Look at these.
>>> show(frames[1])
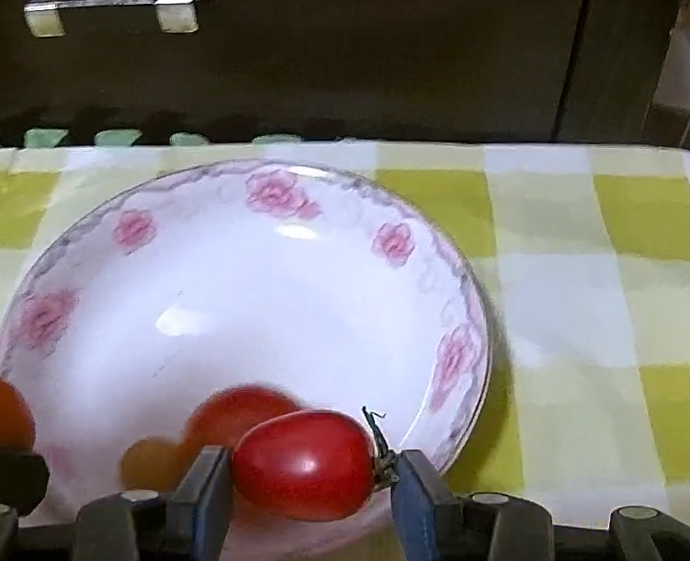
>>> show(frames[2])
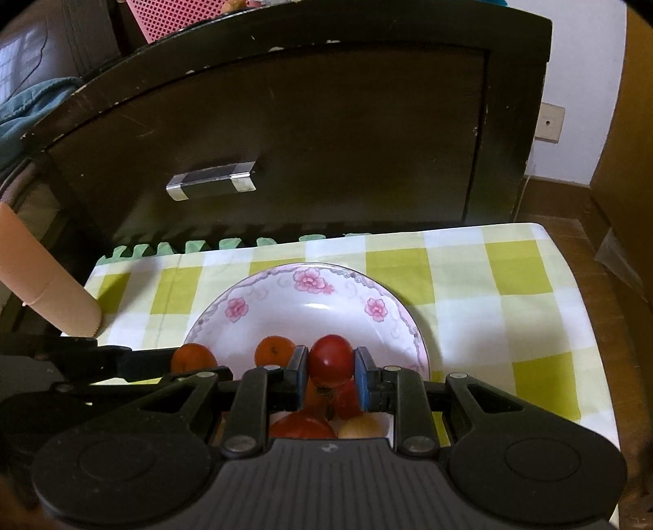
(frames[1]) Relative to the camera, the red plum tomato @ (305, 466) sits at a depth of 131 millimetres.
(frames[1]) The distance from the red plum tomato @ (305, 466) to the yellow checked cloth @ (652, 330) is 198 millimetres.
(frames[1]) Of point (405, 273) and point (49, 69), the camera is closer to point (405, 273).
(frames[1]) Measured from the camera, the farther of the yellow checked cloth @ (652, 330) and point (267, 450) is the yellow checked cloth @ (652, 330).
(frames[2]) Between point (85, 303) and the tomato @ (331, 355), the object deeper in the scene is point (85, 303).
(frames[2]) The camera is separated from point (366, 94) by 179 millimetres.
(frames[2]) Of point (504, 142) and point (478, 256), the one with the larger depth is point (478, 256).
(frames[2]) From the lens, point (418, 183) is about 235 millimetres away.
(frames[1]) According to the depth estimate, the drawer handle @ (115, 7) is 292 millimetres from the camera.
